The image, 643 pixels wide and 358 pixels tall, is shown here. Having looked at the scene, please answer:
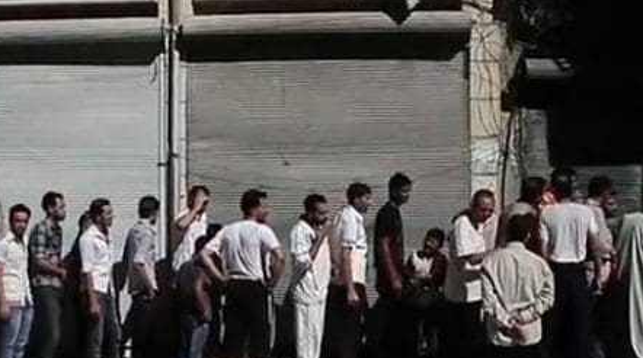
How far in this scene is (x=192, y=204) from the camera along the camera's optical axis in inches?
525

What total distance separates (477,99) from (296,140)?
5.75 feet

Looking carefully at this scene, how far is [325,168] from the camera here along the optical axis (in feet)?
47.2

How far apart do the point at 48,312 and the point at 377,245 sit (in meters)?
2.91

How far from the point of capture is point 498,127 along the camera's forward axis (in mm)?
14468

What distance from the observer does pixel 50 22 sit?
14.5 meters

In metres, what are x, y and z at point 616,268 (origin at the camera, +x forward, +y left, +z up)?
(13.05, -2.51, -0.76)

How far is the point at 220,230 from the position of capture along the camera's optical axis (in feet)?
42.0

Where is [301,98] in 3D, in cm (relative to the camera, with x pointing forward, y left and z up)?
(1440, 19, 76)

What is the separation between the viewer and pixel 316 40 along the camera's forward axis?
47.0ft

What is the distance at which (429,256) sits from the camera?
1360 cm

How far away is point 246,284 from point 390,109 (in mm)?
2906

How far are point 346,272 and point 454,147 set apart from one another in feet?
6.62

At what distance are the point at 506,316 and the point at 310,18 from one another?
433cm

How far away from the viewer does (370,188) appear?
555 inches

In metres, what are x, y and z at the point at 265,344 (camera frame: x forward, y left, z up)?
(12.32, 0.45, -1.34)

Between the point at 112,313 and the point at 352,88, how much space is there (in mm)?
3096

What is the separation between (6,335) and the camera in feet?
42.6
